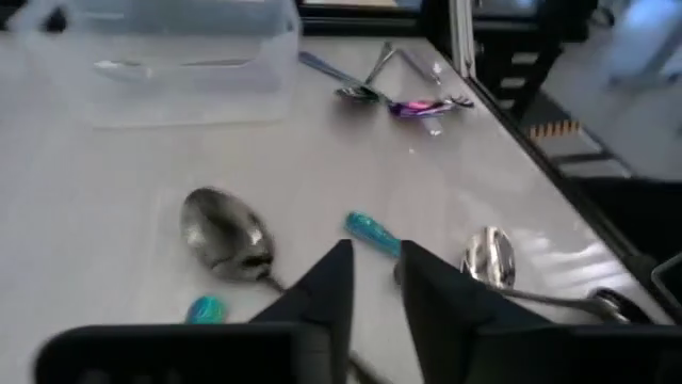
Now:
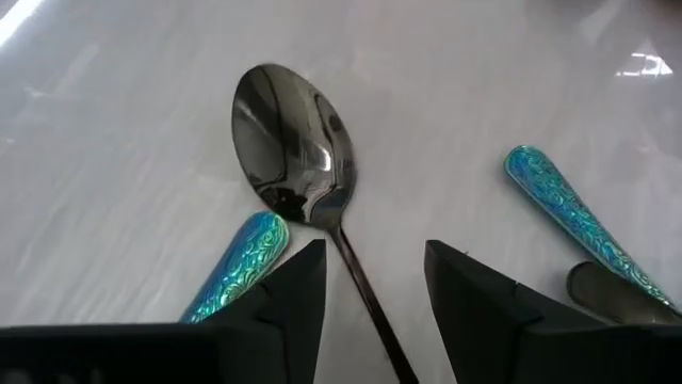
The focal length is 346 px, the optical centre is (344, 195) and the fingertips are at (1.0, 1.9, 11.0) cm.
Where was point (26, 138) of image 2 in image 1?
out of view
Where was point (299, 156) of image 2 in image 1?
[239, 239]
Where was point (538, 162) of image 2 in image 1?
[365, 219]
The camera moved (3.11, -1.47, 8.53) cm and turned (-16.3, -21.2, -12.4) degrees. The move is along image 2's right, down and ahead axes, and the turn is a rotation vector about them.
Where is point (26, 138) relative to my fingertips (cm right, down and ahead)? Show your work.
Same point in image 1: out of view, so can't triangulate
Depth by eye ~ 16.8 cm
Right of the camera ~ -15.7 cm
Down from the camera ~ -2.8 cm
Offset = (right, down, depth) - fingertips = (-15.7, -2.8, 16.8) - (1.0, 1.9, 11.0) = (-16.7, -4.7, 5.8) cm
Would closing now pinch that exact spot? no
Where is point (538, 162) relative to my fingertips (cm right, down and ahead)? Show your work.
Same point in image 1: (365, 219)
Lens distortion: too large to triangulate
Depth by eye ~ 14.8 cm
Right of the camera = (x - centre x) * depth / focal length = (538 - 344) * 14.8 / 346 = 8.3 cm
Down from the camera = (y - centre y) * depth / focal length = (162 - 195) * 14.8 / 346 = -1.4 cm
Offset = (right, down, depth) - fingertips = (8.3, -1.4, 14.8) - (1.0, 1.9, 11.0) = (7.3, -3.3, 3.8) cm
Would closing now pinch that exact spot? no
